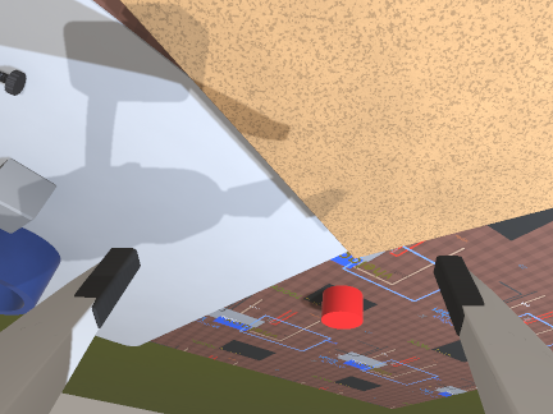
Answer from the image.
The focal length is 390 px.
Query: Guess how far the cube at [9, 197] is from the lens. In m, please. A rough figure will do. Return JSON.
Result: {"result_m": 0.30}
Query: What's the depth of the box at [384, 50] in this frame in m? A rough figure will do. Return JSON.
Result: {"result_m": 0.15}
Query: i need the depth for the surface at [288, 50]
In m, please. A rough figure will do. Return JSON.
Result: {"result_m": 0.16}
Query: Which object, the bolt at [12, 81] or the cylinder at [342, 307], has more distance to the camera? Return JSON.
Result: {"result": "cylinder"}
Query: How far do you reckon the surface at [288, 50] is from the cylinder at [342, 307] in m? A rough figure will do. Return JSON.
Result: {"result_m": 0.28}
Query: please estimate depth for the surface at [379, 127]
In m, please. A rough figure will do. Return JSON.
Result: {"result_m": 0.18}
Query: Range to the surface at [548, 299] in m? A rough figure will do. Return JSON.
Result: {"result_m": 0.37}
